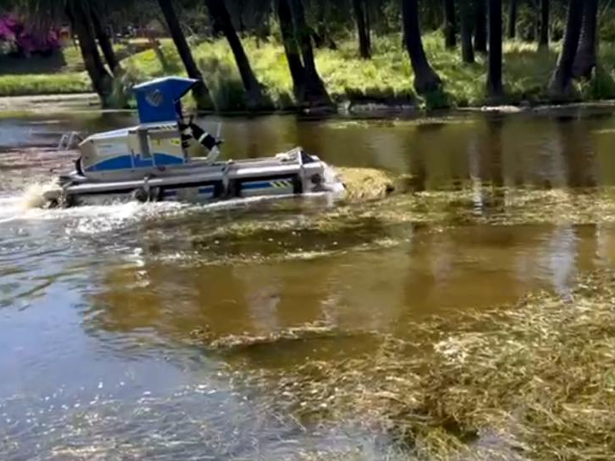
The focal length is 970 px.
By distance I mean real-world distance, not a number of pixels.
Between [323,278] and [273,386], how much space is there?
354cm

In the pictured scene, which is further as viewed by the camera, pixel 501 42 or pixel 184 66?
pixel 184 66

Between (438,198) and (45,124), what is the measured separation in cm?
2311

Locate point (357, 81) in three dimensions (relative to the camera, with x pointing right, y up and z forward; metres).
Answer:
(1.94, 5.83, 38.01)

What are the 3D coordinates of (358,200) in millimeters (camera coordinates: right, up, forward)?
(866, 504, 16427)

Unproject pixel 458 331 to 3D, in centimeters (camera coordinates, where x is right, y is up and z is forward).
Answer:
(140, -94, 904)

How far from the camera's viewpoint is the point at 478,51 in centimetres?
4280

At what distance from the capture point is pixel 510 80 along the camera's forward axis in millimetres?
36021

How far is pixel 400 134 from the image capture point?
26.9 meters

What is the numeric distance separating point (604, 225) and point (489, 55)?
21.7 meters

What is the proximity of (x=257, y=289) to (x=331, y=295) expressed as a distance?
3.19 ft

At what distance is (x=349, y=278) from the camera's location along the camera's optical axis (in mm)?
11338

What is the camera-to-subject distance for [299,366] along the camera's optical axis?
8.42 metres

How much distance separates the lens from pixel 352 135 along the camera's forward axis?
2720 cm

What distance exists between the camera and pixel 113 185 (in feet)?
55.0

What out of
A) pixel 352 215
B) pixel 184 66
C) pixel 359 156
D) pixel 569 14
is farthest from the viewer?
pixel 184 66

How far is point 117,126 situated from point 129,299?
2333 centimetres

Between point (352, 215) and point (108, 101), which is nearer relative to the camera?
point (352, 215)

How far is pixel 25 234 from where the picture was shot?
15.0 m

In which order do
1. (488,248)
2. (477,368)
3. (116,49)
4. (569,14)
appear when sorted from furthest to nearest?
1. (116,49)
2. (569,14)
3. (488,248)
4. (477,368)

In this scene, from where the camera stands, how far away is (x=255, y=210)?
52.4 ft

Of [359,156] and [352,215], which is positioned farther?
[359,156]

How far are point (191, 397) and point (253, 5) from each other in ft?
111
